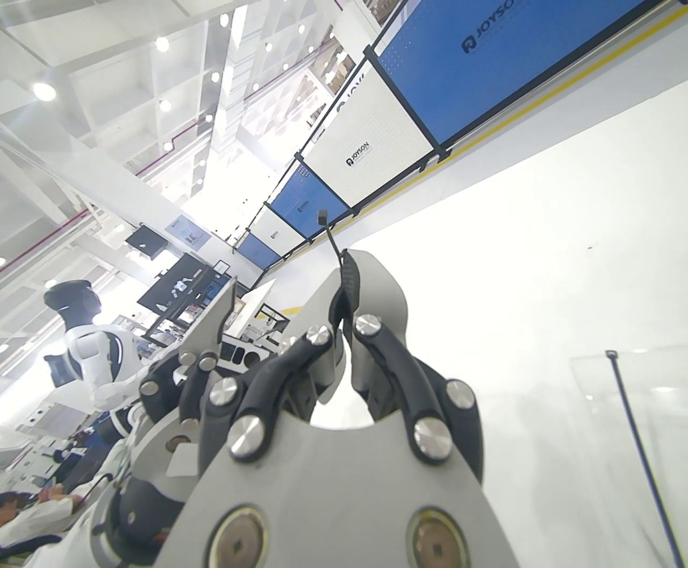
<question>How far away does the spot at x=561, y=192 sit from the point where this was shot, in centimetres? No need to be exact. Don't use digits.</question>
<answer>thirty centimetres</answer>
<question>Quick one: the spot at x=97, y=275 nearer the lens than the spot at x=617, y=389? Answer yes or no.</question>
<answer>no</answer>
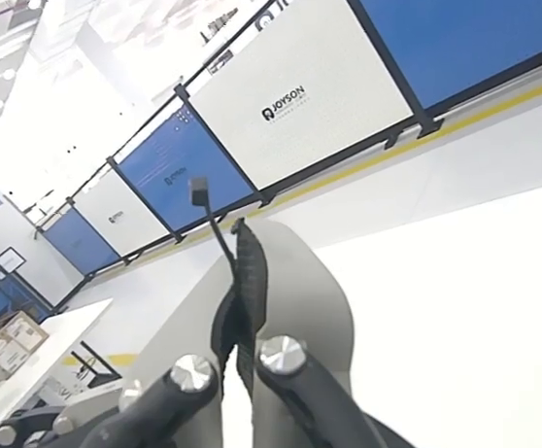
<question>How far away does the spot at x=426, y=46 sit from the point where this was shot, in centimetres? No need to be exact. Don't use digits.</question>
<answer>two hundred twenty-six centimetres</answer>
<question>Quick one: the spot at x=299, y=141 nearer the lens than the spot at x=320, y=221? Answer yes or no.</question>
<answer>no</answer>
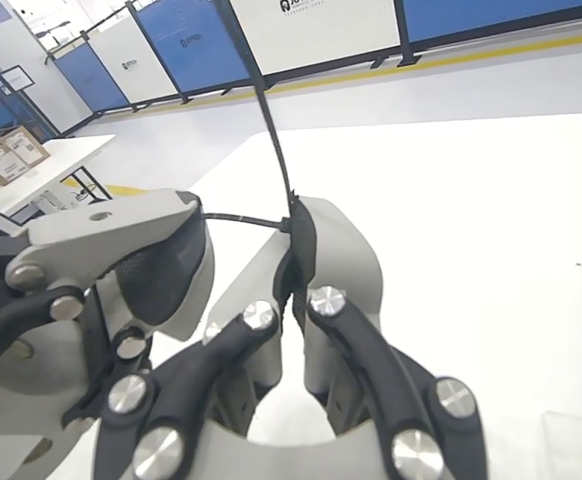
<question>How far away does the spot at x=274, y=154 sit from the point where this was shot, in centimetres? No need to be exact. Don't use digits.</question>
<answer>fifty-eight centimetres</answer>
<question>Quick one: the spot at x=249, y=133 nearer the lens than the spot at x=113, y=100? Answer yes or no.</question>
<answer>yes</answer>
